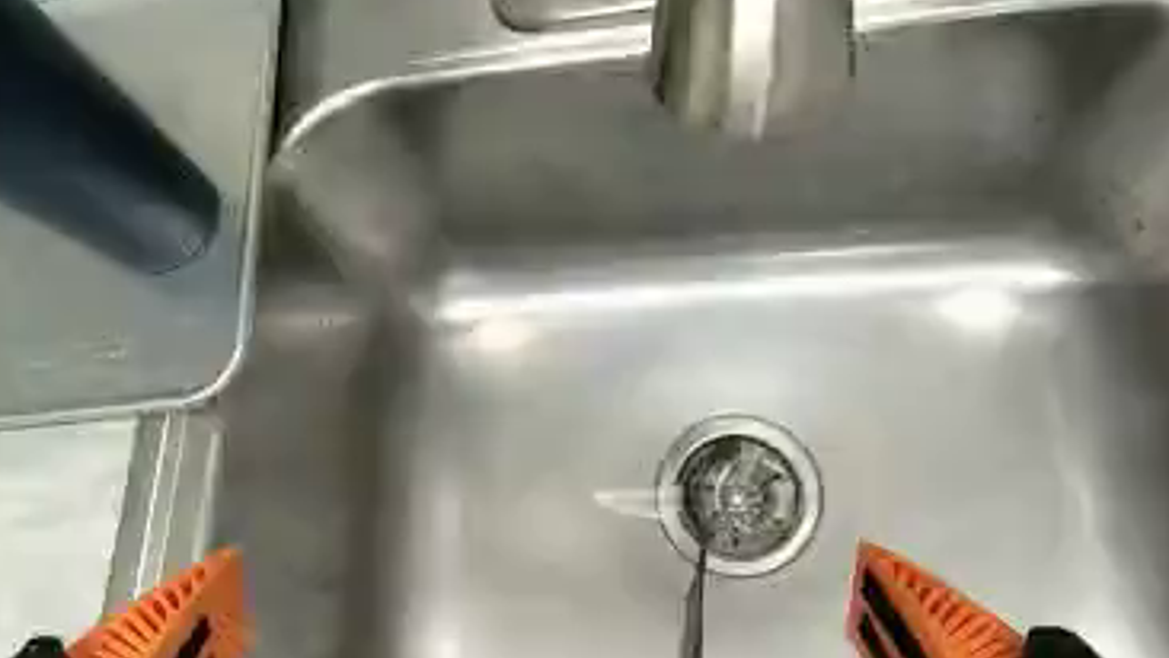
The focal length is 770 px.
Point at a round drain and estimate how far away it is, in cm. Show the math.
Location: (736, 496)
Endpoints: (656, 496), (819, 496)
Span in the image = 819 - 656 = 163 px
Actual span ~ 10.7 cm
Depth = focal length * actual span / span in the image = 770 * 10.7 / 163 = 50.5 cm
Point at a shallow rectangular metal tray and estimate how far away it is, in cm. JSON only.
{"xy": [71, 336], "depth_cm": 41.2}
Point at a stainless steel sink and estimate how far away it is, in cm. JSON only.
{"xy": [1023, 423], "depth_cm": 48.8}
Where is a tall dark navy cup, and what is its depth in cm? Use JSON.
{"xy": [27, 119], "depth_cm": 30.4}
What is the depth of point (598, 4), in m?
0.41
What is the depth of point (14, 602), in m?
0.38
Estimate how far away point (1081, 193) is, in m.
0.46
